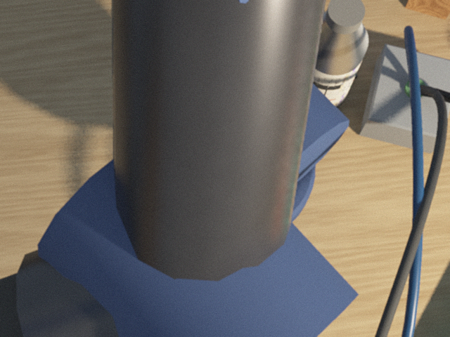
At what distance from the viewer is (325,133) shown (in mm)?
512

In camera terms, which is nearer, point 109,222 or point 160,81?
point 160,81

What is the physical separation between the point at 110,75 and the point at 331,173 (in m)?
0.243

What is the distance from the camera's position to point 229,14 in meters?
0.223

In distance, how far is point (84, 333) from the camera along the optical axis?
0.983 feet

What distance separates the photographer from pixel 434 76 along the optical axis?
69.8 cm

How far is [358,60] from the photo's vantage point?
62.7cm

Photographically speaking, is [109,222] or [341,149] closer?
[109,222]

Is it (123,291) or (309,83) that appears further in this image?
(123,291)

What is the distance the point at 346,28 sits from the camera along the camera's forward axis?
0.585 metres

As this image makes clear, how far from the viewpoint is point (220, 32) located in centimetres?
22.7

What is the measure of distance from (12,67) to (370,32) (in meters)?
0.371

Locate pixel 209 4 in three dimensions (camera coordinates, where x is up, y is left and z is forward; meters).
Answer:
(0.050, 0.005, 0.222)

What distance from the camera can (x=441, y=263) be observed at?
0.691 metres

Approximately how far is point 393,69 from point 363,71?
0.053 metres

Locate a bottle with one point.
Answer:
(340, 48)

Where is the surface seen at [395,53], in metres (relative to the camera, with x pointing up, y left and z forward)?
(0.111, -0.164, 0.704)

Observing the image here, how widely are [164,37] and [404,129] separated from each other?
1.604 feet
